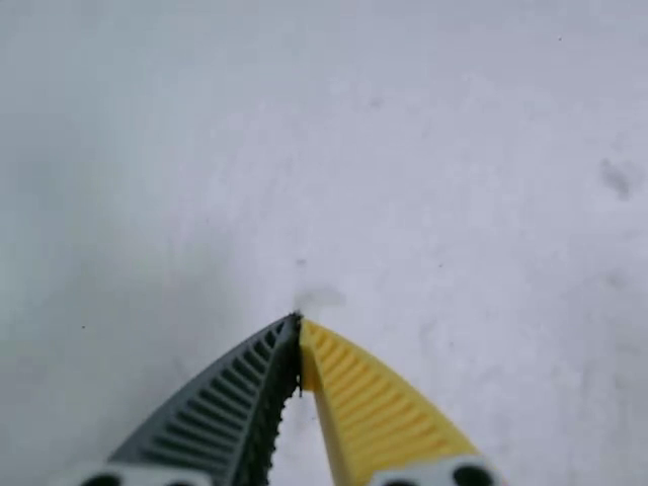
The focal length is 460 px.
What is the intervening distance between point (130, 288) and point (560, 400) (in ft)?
0.564

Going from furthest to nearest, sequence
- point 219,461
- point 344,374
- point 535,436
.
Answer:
1. point 535,436
2. point 344,374
3. point 219,461

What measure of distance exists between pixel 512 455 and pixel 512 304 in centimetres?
5.6

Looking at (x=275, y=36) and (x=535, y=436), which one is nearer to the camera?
(x=535, y=436)

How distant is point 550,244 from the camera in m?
0.197

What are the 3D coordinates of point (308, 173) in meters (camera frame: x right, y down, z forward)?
(-0.007, -0.031, 0.204)

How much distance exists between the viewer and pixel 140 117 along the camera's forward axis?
21.0cm

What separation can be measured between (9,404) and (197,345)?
69mm

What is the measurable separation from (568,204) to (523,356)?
0.074 metres

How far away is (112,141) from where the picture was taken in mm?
205

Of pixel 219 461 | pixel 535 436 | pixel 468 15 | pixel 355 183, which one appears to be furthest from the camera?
pixel 468 15

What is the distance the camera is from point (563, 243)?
19.8cm

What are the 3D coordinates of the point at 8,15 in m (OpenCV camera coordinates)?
(-0.160, -0.115, 0.229)

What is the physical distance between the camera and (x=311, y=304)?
183 millimetres

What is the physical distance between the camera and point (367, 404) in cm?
9.8

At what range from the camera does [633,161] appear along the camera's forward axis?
214mm

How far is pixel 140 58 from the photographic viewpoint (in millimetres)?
222

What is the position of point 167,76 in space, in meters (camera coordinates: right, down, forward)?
(-0.075, -0.080, 0.219)

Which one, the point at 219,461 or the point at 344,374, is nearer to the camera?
the point at 219,461

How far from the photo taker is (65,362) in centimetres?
17.1

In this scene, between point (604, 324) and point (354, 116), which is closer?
point (604, 324)

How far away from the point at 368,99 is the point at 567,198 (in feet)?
0.333

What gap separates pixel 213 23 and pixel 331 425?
0.689ft
